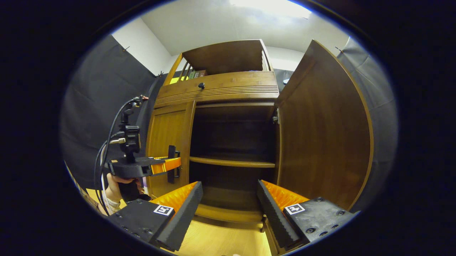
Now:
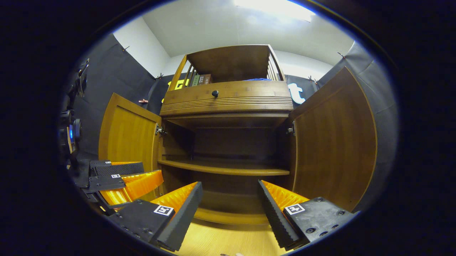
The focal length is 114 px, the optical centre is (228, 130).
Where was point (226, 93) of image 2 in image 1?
[212, 85]
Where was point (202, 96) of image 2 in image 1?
[191, 88]
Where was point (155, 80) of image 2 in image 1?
[155, 78]
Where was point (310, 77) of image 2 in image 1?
hidden
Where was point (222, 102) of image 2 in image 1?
[208, 93]
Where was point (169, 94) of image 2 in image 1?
[162, 88]
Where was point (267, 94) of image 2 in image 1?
[252, 84]
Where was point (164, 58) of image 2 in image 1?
[165, 57]
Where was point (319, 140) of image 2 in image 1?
[300, 125]
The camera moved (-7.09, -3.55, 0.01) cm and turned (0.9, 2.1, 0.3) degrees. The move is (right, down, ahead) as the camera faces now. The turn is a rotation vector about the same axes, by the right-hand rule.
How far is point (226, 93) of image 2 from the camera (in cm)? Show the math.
Match in image 1: (212, 85)
Lens distortion: too large to triangulate
Depth by eye: about 41.6 cm
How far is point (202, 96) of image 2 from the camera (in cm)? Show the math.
Match in image 1: (191, 88)
Lens distortion: too large to triangulate
Depth by eye: about 43.4 cm
